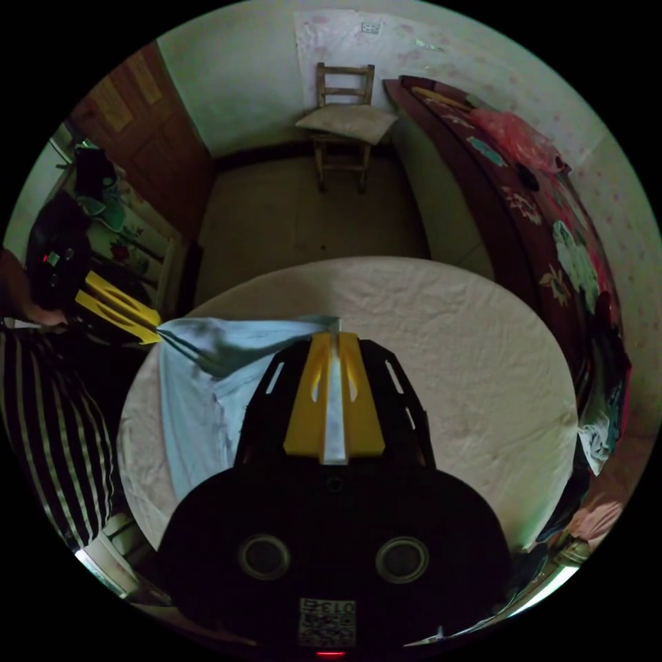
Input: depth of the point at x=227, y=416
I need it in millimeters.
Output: 193
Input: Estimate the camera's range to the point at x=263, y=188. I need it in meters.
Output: 1.124
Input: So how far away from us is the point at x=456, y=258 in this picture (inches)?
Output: 25.7
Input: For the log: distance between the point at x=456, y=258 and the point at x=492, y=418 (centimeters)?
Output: 69.4
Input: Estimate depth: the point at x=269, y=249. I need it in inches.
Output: 41.4
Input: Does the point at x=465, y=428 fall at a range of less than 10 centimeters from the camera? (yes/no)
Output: No
